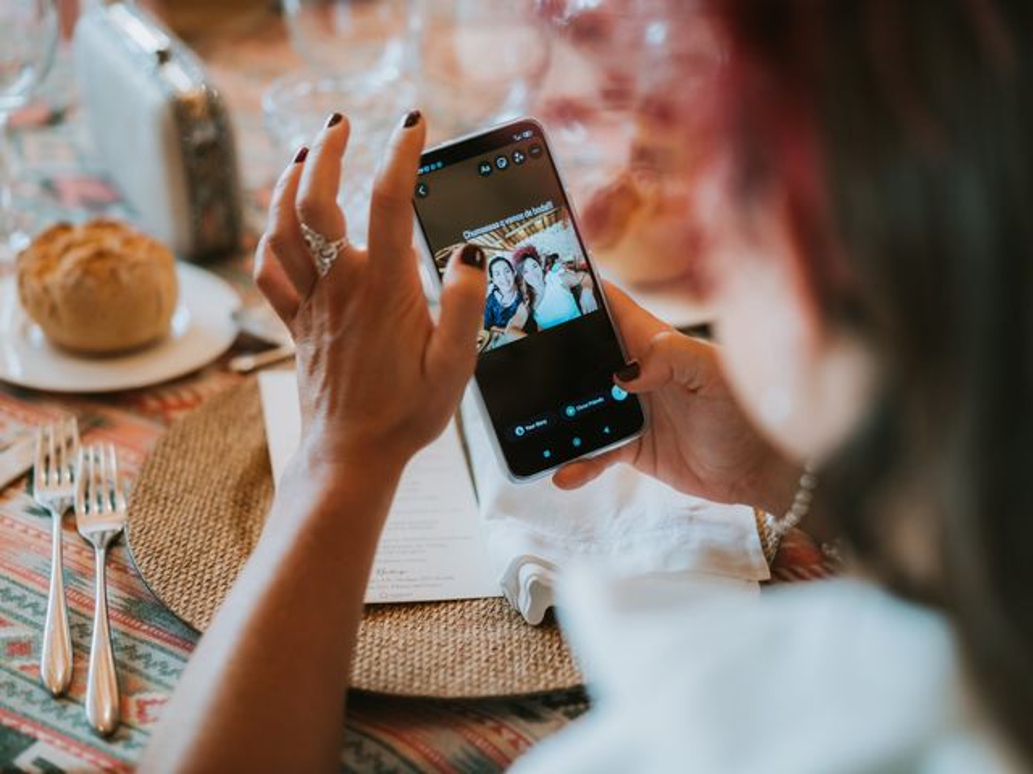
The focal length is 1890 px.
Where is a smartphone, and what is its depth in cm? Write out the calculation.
Position in the image: (530, 300)
Endpoints: (478, 136), (578, 455)
Size in the image = √((578 − 478)² + (455 − 136)²) = 334 px
Real size ≈ 17.0 cm
Distance = focal length × real size ÷ size in the image = 1890 × 17.0 ÷ 334 = 96.2 cm
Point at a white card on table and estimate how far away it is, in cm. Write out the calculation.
Position in the image: (414, 520)
Endpoints: (259, 374), (497, 594)
Size in the image = √((497 − 259)² + (594 − 374)²) = 324 px
Real size ≈ 16.7 cm
Distance = focal length × real size ÷ size in the image = 1890 × 16.7 ÷ 324 = 97.4 cm
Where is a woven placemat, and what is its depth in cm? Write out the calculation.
Position in the image: (228, 521)
Endpoints: (141, 473), (570, 686)
Size in the image = √((570 − 141)² + (686 − 473)²) = 479 px
Real size ≈ 23.4 cm
Distance = focal length × real size ÷ size in the image = 1890 × 23.4 ÷ 479 = 92.3 cm
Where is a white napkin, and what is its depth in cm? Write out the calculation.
Position in the image: (602, 529)
Endpoints: (480, 507), (761, 552)
Size in the image = √((761 − 480)² + (552 − 507)²) = 285 px
Real size ≈ 14.2 cm
Distance = focal length × real size ÷ size in the image = 1890 × 14.2 ÷ 285 = 94.2 cm
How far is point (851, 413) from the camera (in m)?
0.683
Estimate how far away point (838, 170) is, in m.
0.654
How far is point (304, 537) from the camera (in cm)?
83.4
